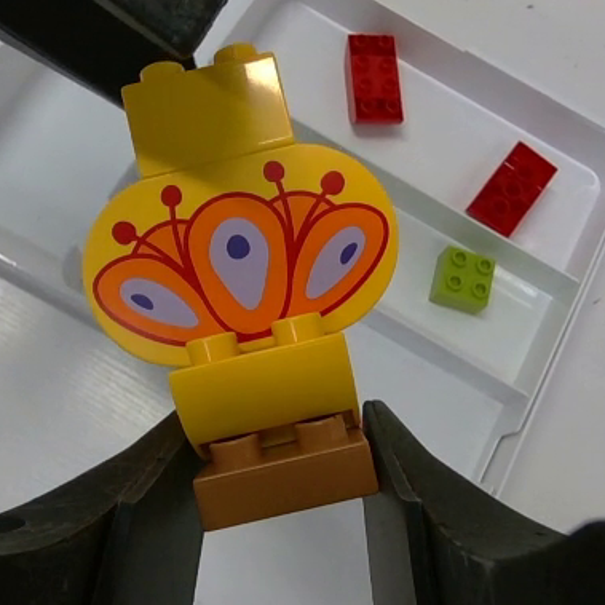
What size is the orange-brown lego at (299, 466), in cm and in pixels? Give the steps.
True size: about 3.2 cm
Endpoints: (194, 491), (369, 450)
Size in the image = sqrt((369 - 194)^2 + (491 - 450)^2) = 180 px
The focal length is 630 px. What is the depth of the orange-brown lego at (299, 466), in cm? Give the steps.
Depth = focal length * true size / size in the image = 630 * 3.2 / 180 = 11.2 cm
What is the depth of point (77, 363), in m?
0.360
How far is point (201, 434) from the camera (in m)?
0.116
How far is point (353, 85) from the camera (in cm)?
40.4
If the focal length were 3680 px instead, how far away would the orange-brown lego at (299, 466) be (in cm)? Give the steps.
Depth = focal length * true size / size in the image = 3680 * 3.2 / 180 = 65.4 cm
